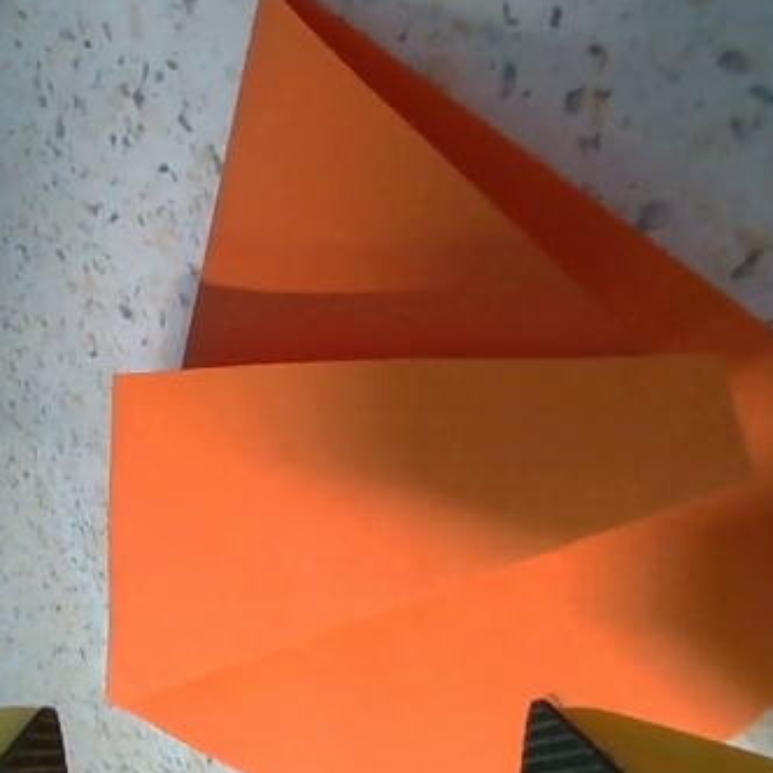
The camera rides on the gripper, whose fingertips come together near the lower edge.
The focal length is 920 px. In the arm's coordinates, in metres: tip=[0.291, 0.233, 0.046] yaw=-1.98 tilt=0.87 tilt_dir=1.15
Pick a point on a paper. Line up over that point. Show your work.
Paper: at (466, 545)
Where the gripper would land: (515, 607)
Error right in the picture: about -0.003 m
Error up in the picture: about 0.010 m
Picture right, in the arm's axes = (cos(yaw), sin(yaw)) = (cos(-1.98), sin(-1.98)) = (-0.398, -0.917)
Picture up, in the arm's axes = (-sin(yaw), cos(yaw)) = (0.917, -0.398)
Move = error right * picture right + error up * picture up = -0.003 * (-0.398, -0.917) + 0.010 * (0.917, -0.398) = (0.010, -0.001) m
Target = tip + move = (0.291, 0.233) + (0.010, -0.001) = (0.301, 0.232) m
Distance to move = sqrt(0.010^2 + (-0.001)^2) = 0.010 m
Lined up before the move (within 0.02 m)? 0.010 < 0.02, so yes
